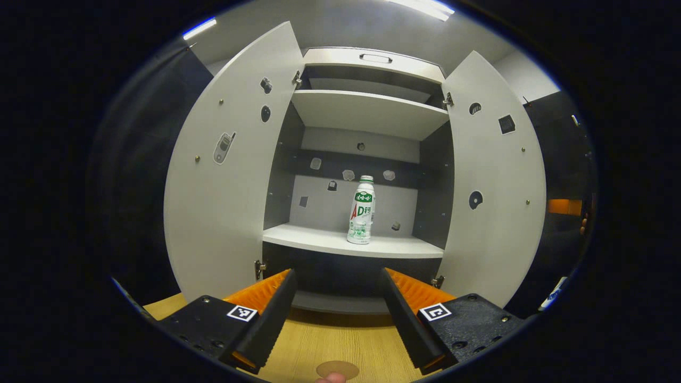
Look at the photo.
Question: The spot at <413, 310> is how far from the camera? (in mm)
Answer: 69 millimetres.

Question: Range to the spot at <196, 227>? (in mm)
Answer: 156 millimetres.

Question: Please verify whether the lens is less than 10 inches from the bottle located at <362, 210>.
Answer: No.

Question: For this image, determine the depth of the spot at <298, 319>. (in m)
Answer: 0.388 metres.

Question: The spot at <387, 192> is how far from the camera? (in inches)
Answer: 25.4 inches.

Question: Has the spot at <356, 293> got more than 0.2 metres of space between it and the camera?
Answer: Yes.

